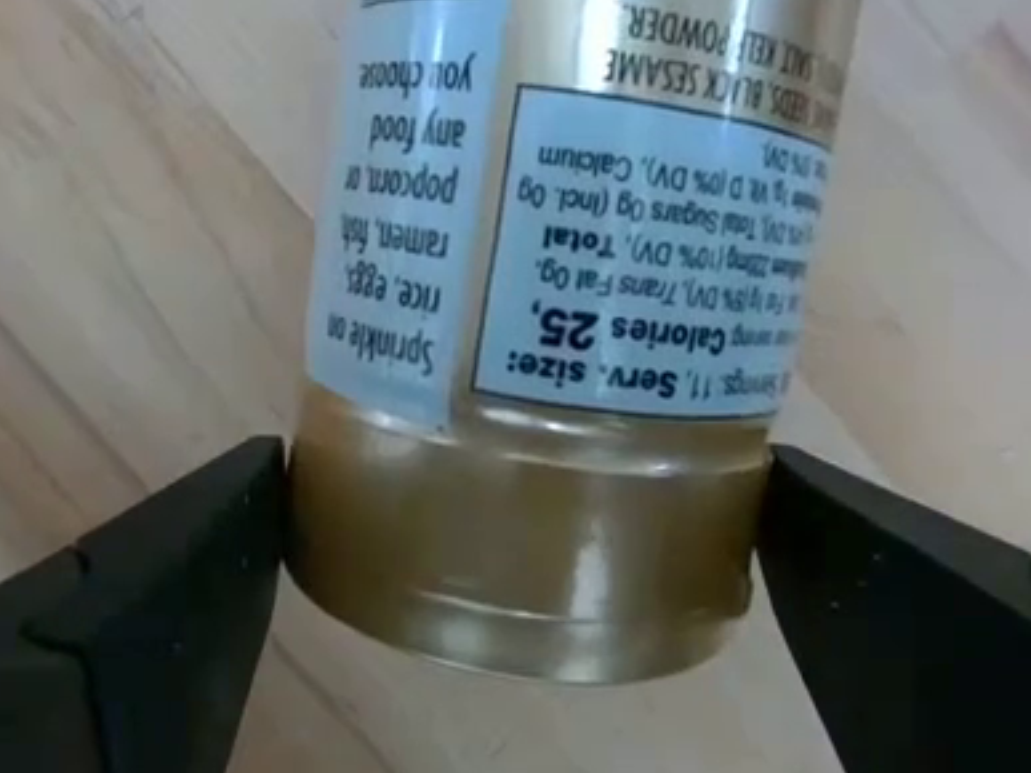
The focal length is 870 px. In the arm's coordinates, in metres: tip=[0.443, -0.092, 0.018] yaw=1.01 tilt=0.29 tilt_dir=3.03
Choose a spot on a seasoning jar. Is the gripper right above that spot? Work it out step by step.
Seasoning jar: at (563, 249)
Where the gripper would land: (527, 479)
Offset right in the picture ≈ 0.004 m
Offset up in the picture ≈ 0.028 m
Picture right, in the arm's axes = (cos(yaw), sin(yaw)) = (cos(1.01), sin(1.01)) = (0.532, 0.847)
Picture up, in the arm's axes = (-sin(yaw), cos(yaw)) = (-0.847, 0.532)
Move = offset right × picture right + offset up × picture up = 0.004 × (0.532, 0.847) + 0.028 × (-0.847, 0.532) = (-0.022, 0.018) m
Goal = tip + move = (0.443, -0.092) + (-0.022, 0.018) = (0.421, -0.074) m
Distance to move = √((-0.022)² + 0.018²) = 0.028 m
Lined up (within 0.02 m)? 0.028 ≥ 0.02, so no
